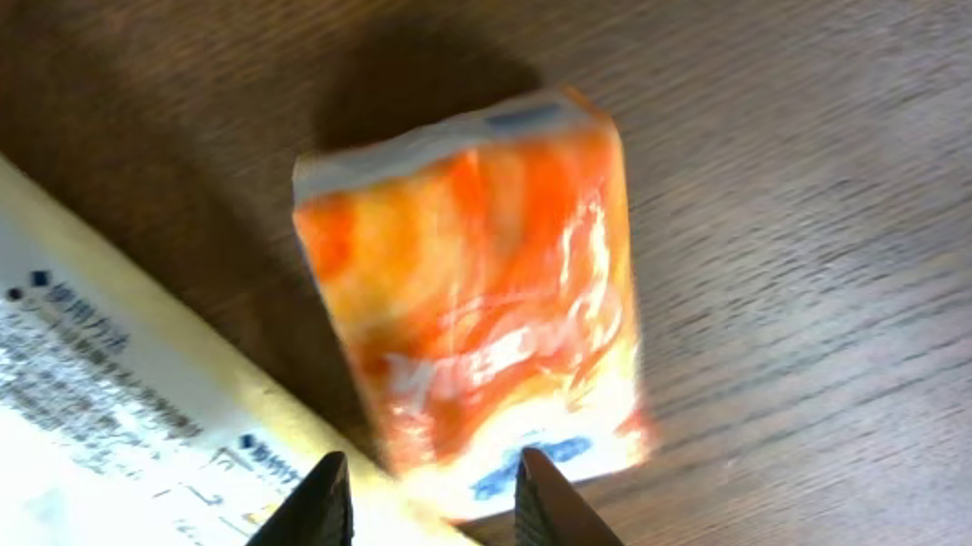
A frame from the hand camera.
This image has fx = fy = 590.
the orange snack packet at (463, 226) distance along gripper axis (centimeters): 1
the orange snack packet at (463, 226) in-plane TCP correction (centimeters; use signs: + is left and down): [0, -4]
